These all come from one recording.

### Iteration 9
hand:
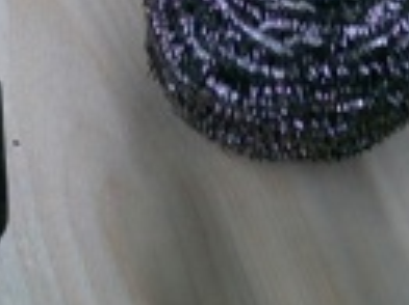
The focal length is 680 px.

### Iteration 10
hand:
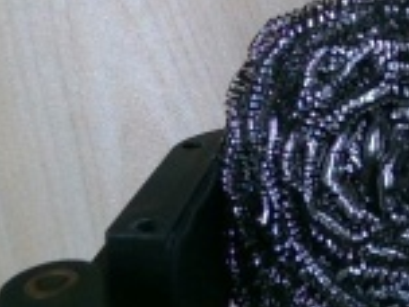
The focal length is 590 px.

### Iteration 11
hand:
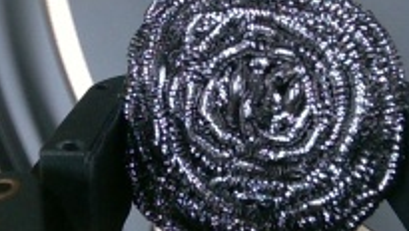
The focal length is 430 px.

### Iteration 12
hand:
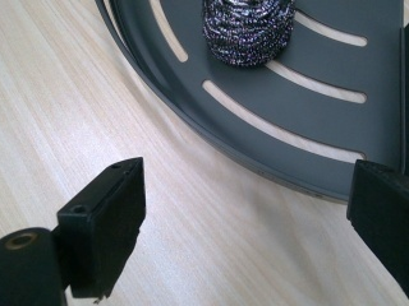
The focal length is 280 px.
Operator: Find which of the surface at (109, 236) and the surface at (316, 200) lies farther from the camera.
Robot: The surface at (316, 200).
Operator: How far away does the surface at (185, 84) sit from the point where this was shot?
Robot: Approx. 19.5 cm.
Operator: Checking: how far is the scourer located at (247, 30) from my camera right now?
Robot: Approx. 15.7 cm.
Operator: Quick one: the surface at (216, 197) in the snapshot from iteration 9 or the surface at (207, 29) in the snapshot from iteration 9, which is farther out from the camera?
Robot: The surface at (216, 197) in the snapshot from iteration 9.
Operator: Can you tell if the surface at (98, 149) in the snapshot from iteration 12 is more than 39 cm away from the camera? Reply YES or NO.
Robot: NO.
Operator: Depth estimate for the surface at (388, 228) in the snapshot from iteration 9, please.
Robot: Approx. 14.1 cm.
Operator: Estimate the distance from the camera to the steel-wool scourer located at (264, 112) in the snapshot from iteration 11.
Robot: Approx. 6.9 cm.
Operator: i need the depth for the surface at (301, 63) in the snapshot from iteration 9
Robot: Approx. 10.7 cm.
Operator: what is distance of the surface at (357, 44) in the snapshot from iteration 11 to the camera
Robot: Approx. 6.8 cm.
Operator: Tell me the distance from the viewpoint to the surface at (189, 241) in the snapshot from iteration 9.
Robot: Approx. 14.2 cm.
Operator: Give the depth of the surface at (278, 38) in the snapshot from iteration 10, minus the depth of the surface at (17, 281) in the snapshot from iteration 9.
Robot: -6.8 cm.
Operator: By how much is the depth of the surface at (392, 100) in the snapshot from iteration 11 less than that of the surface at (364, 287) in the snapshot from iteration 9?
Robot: 6.9 cm.
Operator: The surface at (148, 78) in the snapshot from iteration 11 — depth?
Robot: Approx. 7.2 cm.
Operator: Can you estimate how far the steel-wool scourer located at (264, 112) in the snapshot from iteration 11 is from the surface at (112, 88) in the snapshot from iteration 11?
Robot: Approx. 3.7 cm.
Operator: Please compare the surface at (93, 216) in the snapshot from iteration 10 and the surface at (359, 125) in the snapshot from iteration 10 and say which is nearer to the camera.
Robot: The surface at (359, 125) in the snapshot from iteration 10.
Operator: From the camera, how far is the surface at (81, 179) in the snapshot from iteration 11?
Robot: Approx. 6.5 cm.
